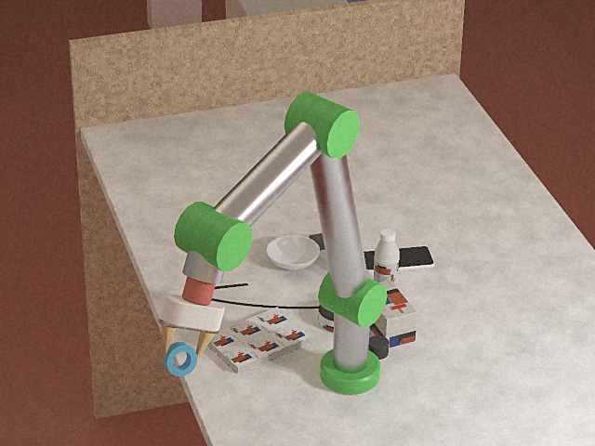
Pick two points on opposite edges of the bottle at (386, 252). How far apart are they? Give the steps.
Actual size ≈ 10.7 cm
Edge pixels: (385, 280), (388, 228)
Size in pixels = sqrt((388 - 385)^2 + (280 - 228)^2) = 52 px
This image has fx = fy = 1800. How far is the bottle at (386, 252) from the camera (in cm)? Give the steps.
Depth = focal length * actual size / size in pixels = 1800 * 10.7 / 52 = 370.4 cm
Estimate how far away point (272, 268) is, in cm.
371.5
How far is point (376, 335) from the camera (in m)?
3.482
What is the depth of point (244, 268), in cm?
371.4
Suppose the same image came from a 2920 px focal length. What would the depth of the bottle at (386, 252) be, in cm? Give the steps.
Depth = focal length * actual size / size in pixels = 2920 * 10.7 / 52 = 600.8 cm
